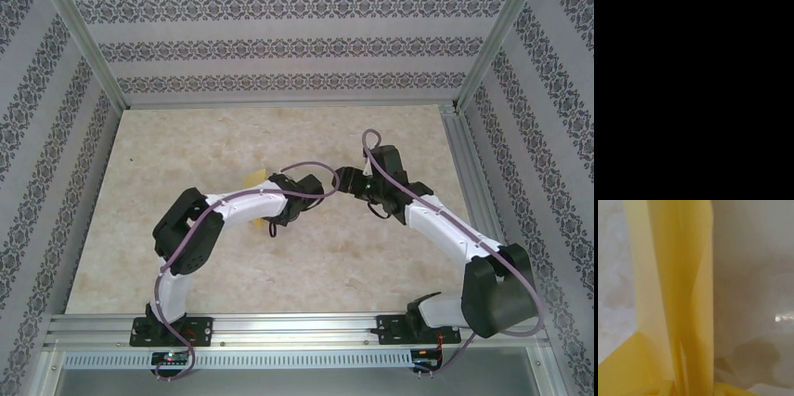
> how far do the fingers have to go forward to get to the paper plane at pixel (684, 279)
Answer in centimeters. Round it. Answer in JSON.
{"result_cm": 6}
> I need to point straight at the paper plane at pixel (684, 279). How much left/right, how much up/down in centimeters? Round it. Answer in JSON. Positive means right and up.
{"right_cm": -1, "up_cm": 3}
